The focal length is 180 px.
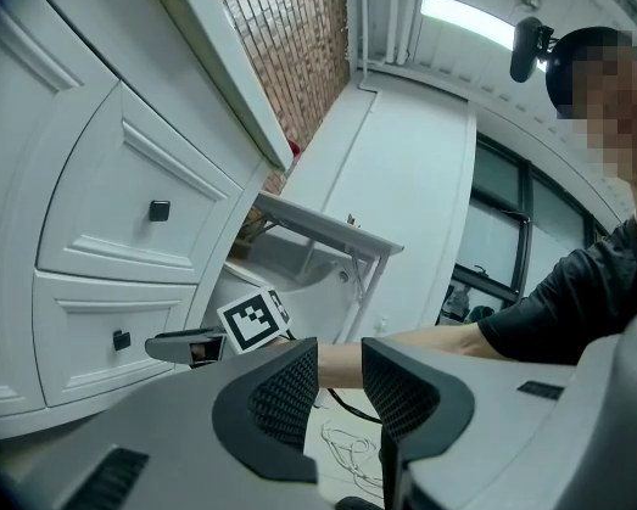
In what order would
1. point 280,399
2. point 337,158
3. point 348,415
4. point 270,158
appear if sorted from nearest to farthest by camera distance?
point 280,399 < point 270,158 < point 348,415 < point 337,158

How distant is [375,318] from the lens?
1.074 metres

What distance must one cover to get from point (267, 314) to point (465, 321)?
5.405ft

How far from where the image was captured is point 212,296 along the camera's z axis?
2.235ft

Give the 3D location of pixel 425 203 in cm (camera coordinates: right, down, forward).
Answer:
(72.1, -34.8, 109.0)

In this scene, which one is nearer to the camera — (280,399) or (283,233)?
(280,399)

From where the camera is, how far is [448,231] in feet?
3.379

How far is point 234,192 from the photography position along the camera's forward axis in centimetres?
34.1

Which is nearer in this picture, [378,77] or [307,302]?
[307,302]

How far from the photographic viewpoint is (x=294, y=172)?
4.370 feet

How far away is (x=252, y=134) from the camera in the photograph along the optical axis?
30.1 centimetres

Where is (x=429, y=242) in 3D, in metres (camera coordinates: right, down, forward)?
(0.711, -0.075, 1.053)

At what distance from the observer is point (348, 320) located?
73.3 centimetres

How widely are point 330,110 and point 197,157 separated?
1.612m

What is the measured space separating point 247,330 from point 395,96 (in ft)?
6.589

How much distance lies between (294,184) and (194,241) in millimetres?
1123

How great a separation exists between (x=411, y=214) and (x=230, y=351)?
1.213 metres

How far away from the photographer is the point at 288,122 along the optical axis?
1.011 m

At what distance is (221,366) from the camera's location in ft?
0.241

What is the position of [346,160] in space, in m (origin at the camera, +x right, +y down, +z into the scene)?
(0.196, -0.707, 1.254)

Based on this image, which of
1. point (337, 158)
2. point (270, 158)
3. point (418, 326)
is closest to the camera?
point (270, 158)

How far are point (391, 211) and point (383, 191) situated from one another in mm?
154

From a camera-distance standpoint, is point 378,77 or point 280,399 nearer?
point 280,399
